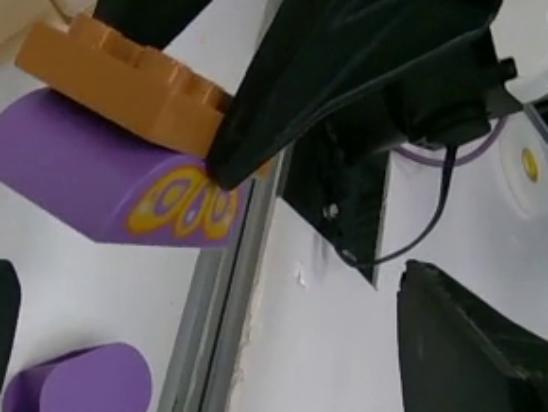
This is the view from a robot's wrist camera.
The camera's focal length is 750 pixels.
Q: Could you work out the distance between the surface at (342, 184) and the surface at (186, 95)? Answer in centimetres. Answer in JSON.
A: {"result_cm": 44.1}
Q: hey which is further back, the surface at (342, 184) or the surface at (70, 40)
Answer in JSON.
A: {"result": "surface at (342, 184)"}
Q: Guess how far the surface at (299, 12) is from the lens. Answer in centimetres. Answer in JSON.
A: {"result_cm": 13.6}
Q: Find the distance between the surface at (186, 95) and the camera. Answer in centimetres. Answer in JSON.
A: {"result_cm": 13.0}
Q: Which one's nearer, the surface at (27, 356) or the surface at (189, 256)? Answer in JSON.
A: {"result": "surface at (27, 356)"}
Q: Work out how far the surface at (186, 297) is from the surface at (189, 256). Answer in centimetres. Answer in JSON.
A: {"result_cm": 2.6}
Q: Please report the distance between the lens and the surface at (186, 297). Answer in centimetres. Answer in JSON.
A: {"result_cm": 42.4}
Q: How far would I have to move to get from the surface at (299, 12) to the surface at (27, 356) in a straight line? Answer in centimetres. Answer in JSON.
A: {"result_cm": 25.4}
